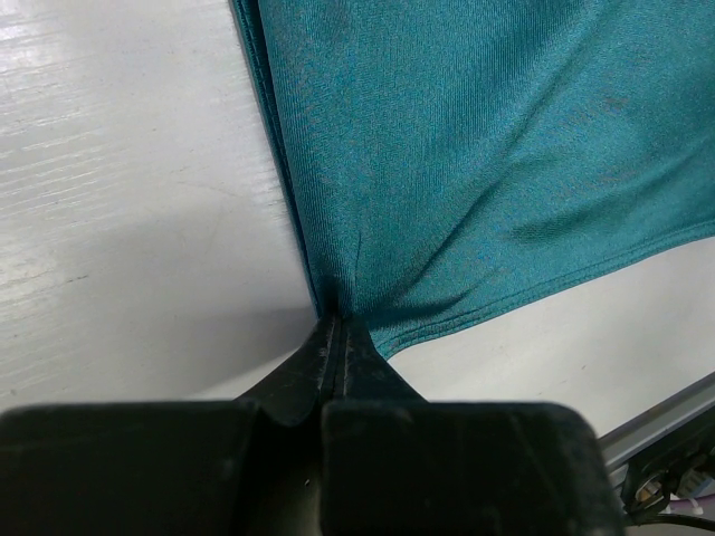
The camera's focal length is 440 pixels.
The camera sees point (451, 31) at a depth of 12.5 cm.
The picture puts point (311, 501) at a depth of 6.6 cm.
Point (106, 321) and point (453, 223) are 11.4 cm apart.
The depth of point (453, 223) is 15.6 cm.
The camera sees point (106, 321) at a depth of 12.1 cm.
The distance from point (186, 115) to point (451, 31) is 7.8 cm.
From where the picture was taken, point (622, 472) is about 33.5 cm away.
